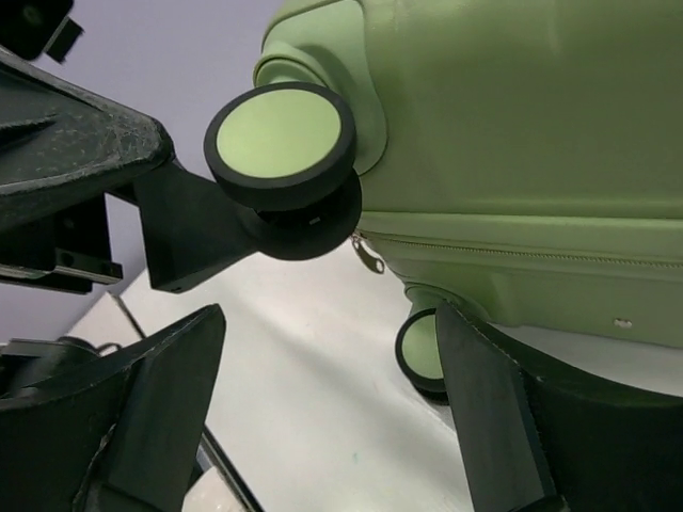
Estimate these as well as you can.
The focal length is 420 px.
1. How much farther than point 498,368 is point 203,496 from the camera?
About 256 mm.
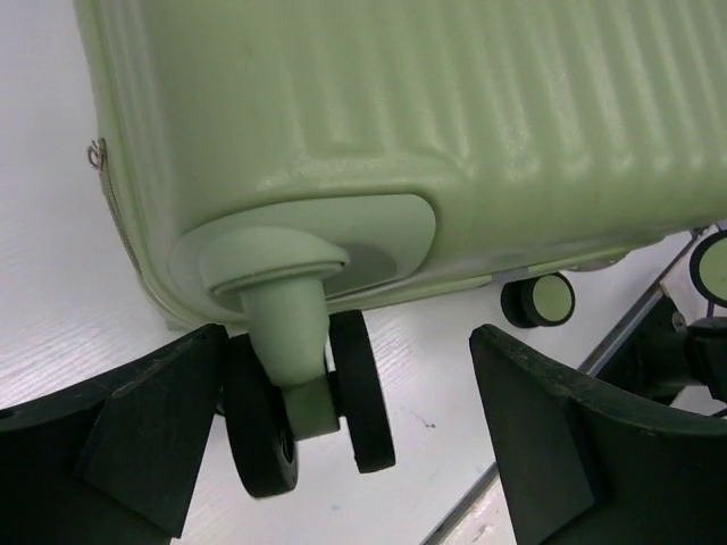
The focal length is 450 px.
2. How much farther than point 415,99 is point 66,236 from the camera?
About 165 mm.
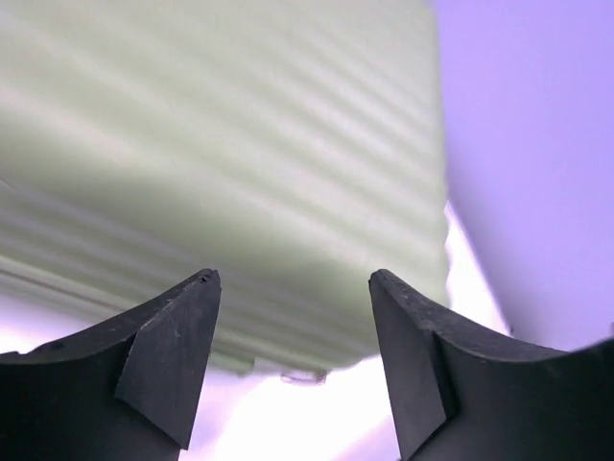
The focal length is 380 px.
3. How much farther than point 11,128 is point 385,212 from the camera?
About 94 mm.
